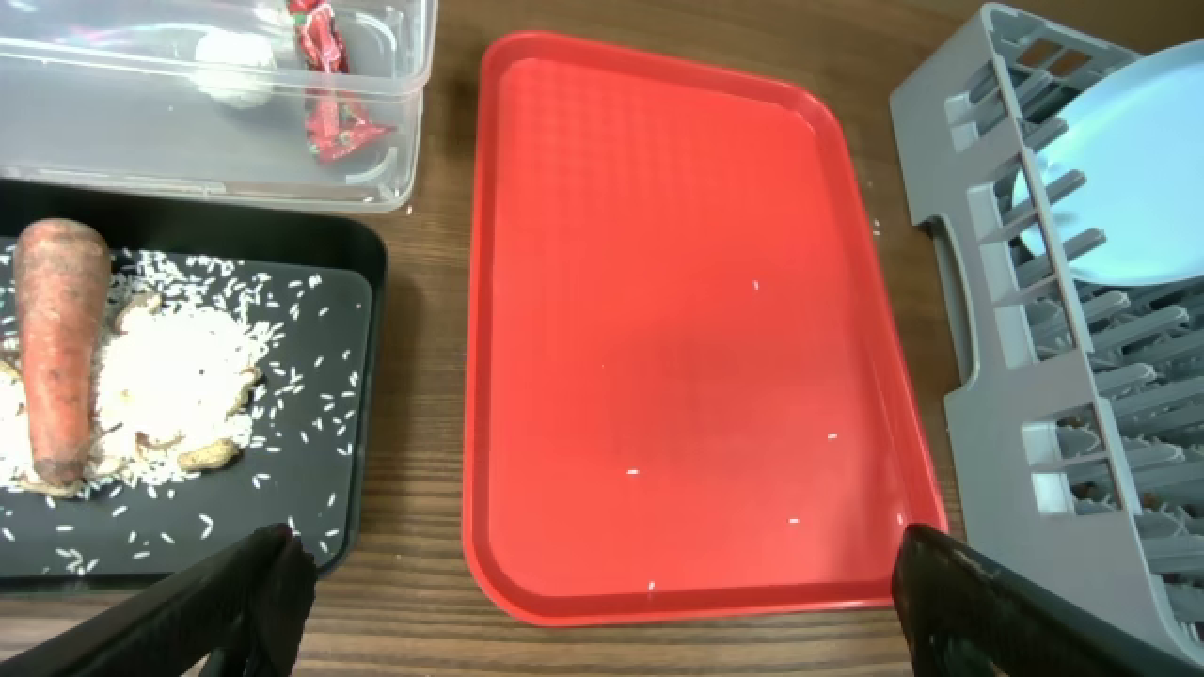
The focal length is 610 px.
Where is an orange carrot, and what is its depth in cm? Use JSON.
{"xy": [61, 245], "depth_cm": 28.7}
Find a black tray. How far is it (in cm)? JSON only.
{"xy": [294, 245], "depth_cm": 33.6}
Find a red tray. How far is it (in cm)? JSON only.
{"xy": [700, 482], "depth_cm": 36.2}
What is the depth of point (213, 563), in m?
0.076
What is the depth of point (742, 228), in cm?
45.2
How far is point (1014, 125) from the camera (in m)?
0.434
